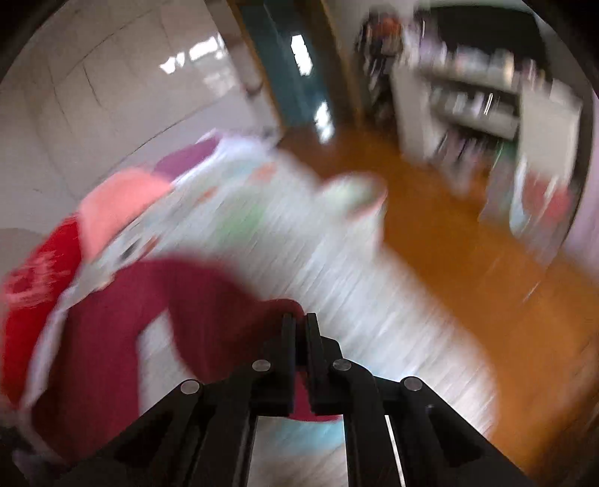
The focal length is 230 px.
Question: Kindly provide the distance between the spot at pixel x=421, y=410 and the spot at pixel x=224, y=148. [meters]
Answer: about 0.926 m

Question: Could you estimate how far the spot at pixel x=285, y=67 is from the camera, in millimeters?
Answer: about 2182 mm

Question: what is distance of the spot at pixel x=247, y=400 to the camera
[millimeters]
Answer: about 61 mm

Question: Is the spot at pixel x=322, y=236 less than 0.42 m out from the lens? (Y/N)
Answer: Y

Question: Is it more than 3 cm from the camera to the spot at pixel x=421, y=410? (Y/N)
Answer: Y

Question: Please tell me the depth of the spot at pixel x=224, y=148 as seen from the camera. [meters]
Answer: about 0.786 m

